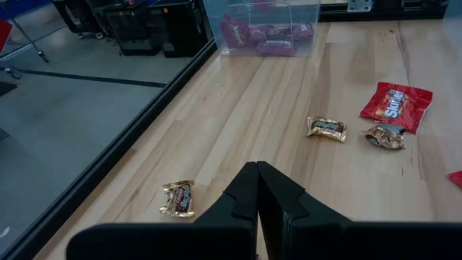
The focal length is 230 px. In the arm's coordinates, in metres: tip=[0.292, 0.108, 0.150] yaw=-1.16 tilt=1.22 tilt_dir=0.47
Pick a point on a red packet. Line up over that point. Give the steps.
Red packet: at (398, 104)
Where the gripper would land: below the picture
Gap right in the picture ~ 0.203 m
Gap up in the picture ~ 0.201 m
Picture right, in the arm's axes = (cos(yaw), sin(yaw)) = (cos(-1.16), sin(-1.16)) = (0.399, -0.917)
Picture up, in the arm's axes = (-sin(yaw), cos(yaw)) = (0.917, 0.399)
Move = gap right * picture right + gap up * picture up = 0.203 * (0.399, -0.917) + 0.201 * (0.917, 0.399) = (0.265, -0.106) m
Target = tip + move = (0.292, 0.108) + (0.265, -0.106) = (0.557, 0.002) m
Length of the move = sqrt(0.265**2 + (-0.106)**2) = 0.285 m
Lined up before the move (within 0.02 m)? 0.285 >= 0.02, so no
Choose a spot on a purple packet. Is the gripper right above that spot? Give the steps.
Purple packet: at (234, 28)
Where the gripper would land: below the picture
Gap right in the picture ~ -0.017 m
Gap up in the picture ~ 0.442 m
Picture right, in the arm's axes = (cos(yaw), sin(yaw)) = (cos(-1.16), sin(-1.16)) = (0.399, -0.917)
Picture up, in the arm's axes = (-sin(yaw), cos(yaw)) = (0.917, 0.399)
Move = gap right * picture right + gap up * picture up = -0.017 * (0.399, -0.917) + 0.442 * (0.917, 0.399) = (0.399, 0.192) m
Target = tip + move = (0.292, 0.108) + (0.399, 0.192) = (0.691, 0.300) m
Length of the move = sqrt(0.399**2 + 0.192**2) = 0.443 m
Lined up (within 0.02 m)? 0.443 >= 0.02, so no
